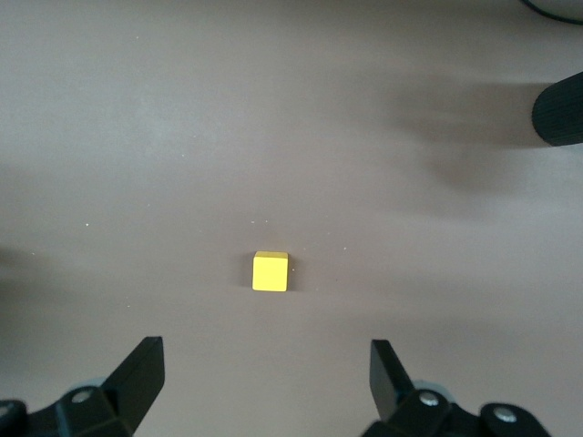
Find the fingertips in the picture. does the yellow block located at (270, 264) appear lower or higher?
higher
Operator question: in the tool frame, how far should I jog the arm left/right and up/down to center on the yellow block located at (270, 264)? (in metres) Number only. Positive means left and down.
(+0.020, +0.046)
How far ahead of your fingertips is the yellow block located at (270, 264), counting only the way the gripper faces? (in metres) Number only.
0.348
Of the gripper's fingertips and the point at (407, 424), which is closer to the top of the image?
the gripper's fingertips
